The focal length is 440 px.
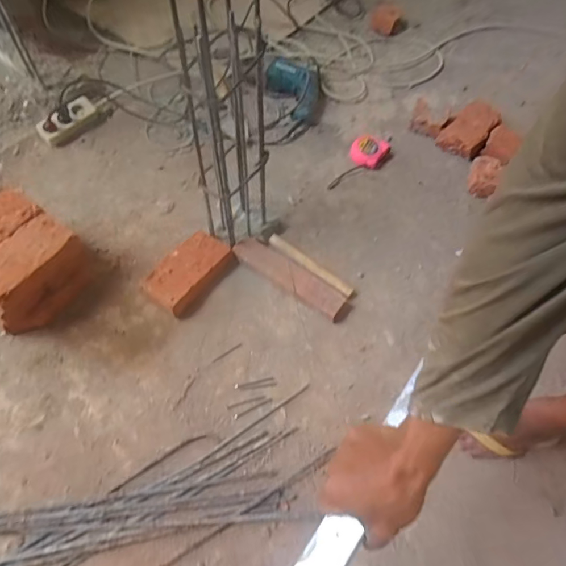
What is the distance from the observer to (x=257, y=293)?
0.97 m

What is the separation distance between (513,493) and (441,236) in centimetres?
56.5

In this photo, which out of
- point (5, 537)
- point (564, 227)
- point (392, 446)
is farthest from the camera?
point (5, 537)

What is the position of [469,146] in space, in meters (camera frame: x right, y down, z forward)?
(0.501, -0.368, 1.181)

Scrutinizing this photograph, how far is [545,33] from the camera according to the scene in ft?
4.91

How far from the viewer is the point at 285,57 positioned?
1.32 metres

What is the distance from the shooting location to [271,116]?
1.24 metres

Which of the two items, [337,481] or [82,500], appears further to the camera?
[82,500]

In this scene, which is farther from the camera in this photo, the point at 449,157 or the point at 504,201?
the point at 449,157

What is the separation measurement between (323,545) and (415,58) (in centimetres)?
144.8

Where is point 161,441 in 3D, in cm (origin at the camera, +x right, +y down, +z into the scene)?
(-22.4, 29.1, 80.7)

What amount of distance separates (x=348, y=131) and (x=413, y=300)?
0.55 meters

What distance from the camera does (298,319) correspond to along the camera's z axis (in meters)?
0.95

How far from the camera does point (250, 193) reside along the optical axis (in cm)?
110.8

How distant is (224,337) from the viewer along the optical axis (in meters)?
0.92

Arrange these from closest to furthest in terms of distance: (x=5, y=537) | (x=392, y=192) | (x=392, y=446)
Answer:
1. (x=392, y=446)
2. (x=5, y=537)
3. (x=392, y=192)

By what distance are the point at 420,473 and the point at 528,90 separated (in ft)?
4.53

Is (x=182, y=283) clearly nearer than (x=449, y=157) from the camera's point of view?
Yes

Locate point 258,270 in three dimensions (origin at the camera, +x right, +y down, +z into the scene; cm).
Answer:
(-5.5, -2.9, 98.3)

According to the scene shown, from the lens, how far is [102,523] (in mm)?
731

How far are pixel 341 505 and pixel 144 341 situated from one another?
0.61 meters

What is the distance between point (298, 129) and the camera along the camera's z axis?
1.23m

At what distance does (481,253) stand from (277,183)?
866 millimetres
